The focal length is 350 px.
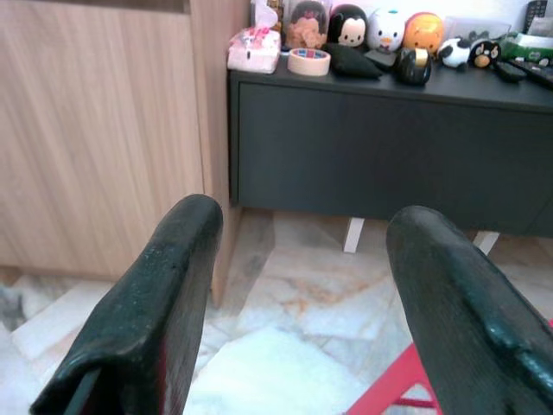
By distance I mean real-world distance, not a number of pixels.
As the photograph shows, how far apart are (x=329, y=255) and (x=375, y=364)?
380mm

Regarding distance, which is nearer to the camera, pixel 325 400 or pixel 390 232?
pixel 390 232

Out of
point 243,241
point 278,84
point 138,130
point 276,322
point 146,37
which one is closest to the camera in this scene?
point 146,37

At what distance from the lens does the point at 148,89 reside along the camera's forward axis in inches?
23.49

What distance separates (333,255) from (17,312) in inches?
35.37

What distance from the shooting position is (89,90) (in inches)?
23.85

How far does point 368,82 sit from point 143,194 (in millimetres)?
545

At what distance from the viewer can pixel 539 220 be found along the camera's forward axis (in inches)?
36.55

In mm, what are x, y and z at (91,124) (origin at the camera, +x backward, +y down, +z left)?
(-647, -151, 342)

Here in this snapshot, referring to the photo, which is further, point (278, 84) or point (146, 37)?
point (278, 84)

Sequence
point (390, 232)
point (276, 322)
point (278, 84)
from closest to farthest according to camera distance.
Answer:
1. point (390, 232)
2. point (278, 84)
3. point (276, 322)

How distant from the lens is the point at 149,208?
76.2cm

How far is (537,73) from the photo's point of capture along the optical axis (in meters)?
0.89

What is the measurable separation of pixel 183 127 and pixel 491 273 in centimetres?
62.6

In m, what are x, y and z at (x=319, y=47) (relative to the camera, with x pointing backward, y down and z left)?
(-0.897, -0.407, -0.108)

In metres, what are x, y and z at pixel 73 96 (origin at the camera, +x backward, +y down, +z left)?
(-0.615, -0.193, 0.356)

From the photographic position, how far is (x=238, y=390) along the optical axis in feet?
2.62

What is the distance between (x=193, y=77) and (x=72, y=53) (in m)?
0.20

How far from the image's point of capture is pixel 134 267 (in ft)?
0.22

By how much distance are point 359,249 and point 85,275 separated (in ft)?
2.74

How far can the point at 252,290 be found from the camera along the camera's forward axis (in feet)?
3.36

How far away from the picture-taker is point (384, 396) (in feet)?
1.79

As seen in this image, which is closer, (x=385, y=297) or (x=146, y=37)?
(x=146, y=37)
